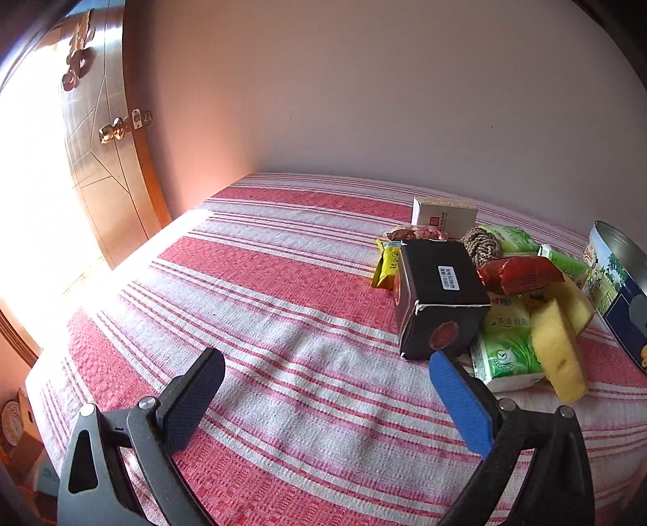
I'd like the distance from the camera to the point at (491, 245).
0.195 meters.
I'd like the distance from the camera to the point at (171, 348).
0.167 meters.
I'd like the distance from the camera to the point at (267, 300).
0.205 meters.
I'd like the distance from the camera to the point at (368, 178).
0.438 meters.
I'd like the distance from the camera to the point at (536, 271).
0.123 meters.
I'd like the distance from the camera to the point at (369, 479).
0.098 meters.
